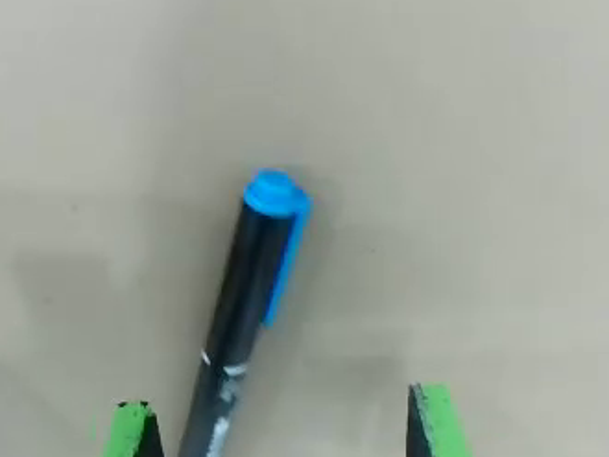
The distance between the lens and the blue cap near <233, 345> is 0.15 metres.
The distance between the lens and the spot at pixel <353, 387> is 0.16 metres.
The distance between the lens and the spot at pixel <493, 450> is 0.17 metres.
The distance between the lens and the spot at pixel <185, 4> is 0.12 metres.
